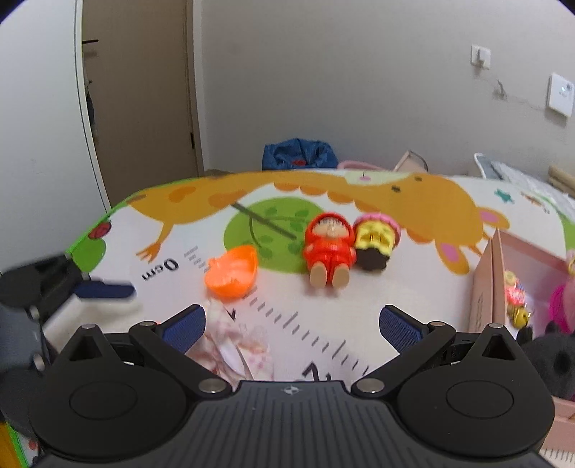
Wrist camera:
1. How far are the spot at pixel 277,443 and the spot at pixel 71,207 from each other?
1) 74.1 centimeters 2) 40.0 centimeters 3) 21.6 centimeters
1
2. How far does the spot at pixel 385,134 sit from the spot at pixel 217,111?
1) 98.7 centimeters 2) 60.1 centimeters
1
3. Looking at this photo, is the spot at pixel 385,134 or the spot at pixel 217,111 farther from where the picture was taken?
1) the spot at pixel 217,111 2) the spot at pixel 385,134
1
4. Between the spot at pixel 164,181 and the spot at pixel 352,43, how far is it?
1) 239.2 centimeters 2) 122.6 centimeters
2
